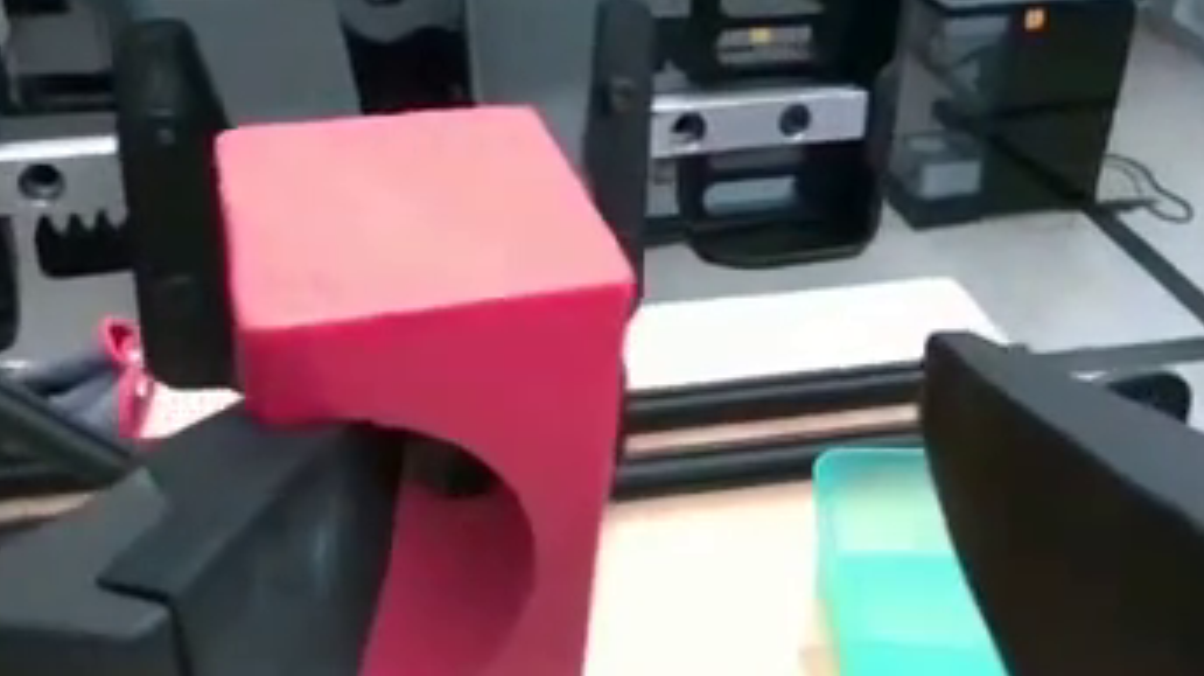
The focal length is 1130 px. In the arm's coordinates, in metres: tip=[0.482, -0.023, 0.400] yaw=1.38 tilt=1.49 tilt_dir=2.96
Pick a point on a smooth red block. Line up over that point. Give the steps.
Smooth red block: pixel (432, 278)
Where the gripper would land: below the picture
Offset right in the picture ≈ -0.019 m
Offset up in the picture ≈ -0.019 m (measured in the arm's xy plane; from this camera angle, the point appears above the landing spot)
Picture right, in the arm's axes = (cos(yaw), sin(yaw)) = (cos(1.38), sin(1.38)) = (0.190, 0.982)
Picture up, in the arm's axes = (-sin(yaw), cos(yaw)) = (-0.982, 0.190)
Move = offset right * picture right + offset up * picture up = -0.019 * (0.190, 0.982) + (-0.019) * (-0.982, 0.190) = (0.015, -0.022) m
Target = tip + move = (0.482, -0.023) + (0.015, -0.022) = (0.497, -0.045) m
Length of the move = sqrt(0.015^2 + (-0.022)^2) = 0.027 m
Lined up to begin with (within 0.02 m)? 0.027 >= 0.02, so no
